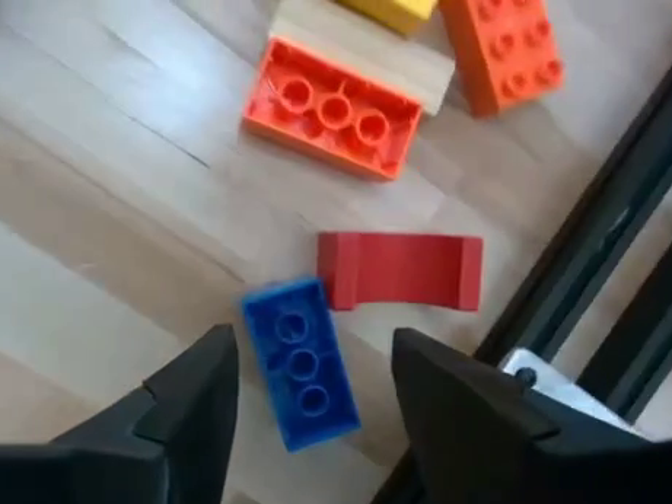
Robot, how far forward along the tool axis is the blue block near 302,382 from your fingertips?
Around 0.068 meters to go.
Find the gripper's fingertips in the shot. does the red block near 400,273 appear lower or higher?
In the shot, the red block near 400,273 appears higher than the gripper's fingertips.
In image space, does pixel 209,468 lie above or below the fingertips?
Pixel 209,468 appears below the fingertips in the photo.
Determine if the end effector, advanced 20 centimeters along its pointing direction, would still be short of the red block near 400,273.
Nope
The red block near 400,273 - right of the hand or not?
Yep
